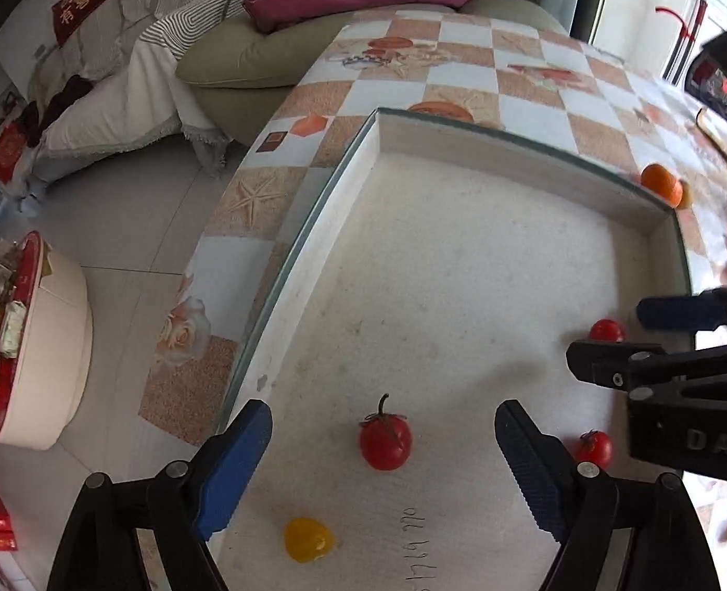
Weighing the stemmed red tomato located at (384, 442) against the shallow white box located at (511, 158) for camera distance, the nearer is the stemmed red tomato.
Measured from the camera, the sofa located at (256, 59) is 577 millimetres away.
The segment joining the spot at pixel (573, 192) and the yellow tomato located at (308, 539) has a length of 240 millimetres.
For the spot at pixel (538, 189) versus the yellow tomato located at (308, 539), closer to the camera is the yellow tomato located at (308, 539).
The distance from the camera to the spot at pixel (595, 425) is 118 millimetres.
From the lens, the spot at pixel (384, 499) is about 121 millimetres away.
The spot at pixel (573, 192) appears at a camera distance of 168 millimetres.
